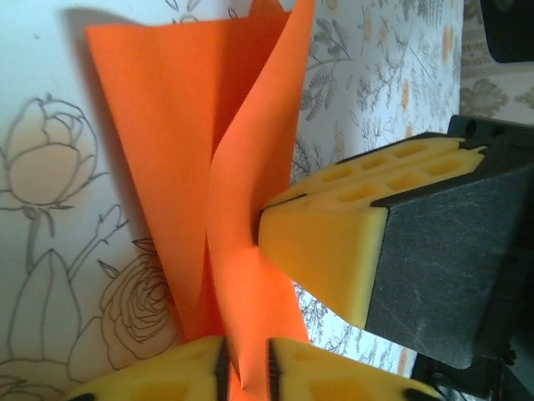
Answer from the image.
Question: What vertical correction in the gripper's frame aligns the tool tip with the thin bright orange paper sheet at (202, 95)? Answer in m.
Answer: Up by 0.061m

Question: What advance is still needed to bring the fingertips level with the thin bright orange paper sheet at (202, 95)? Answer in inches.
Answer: About 0.9in

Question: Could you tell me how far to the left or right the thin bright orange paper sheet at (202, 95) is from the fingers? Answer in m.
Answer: Left by 0.011m

